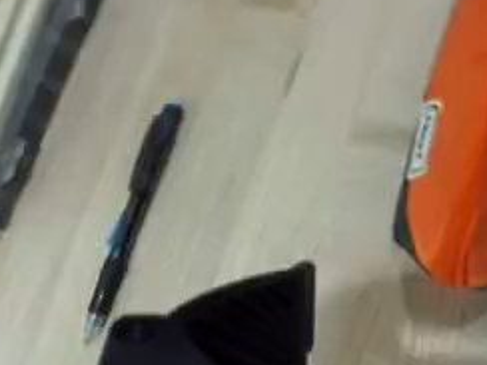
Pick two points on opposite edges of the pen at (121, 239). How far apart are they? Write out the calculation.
True span ≈ 14.2 cm
Edge pixels: (86, 335), (173, 102)
Span in pixels = √((173 - 86)² + (335 - 102)²) = 249 px
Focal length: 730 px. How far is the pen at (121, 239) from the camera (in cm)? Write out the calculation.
Distance = focal length × true span / span in pixels = 730 × 14.2 / 249 = 41.6 cm
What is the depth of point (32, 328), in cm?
42.5
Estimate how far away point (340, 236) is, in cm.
39.3
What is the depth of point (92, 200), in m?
0.43
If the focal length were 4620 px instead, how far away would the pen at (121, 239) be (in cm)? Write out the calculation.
Distance = focal length × true span / span in pixels = 4620 × 14.2 / 249 = 263.5 cm
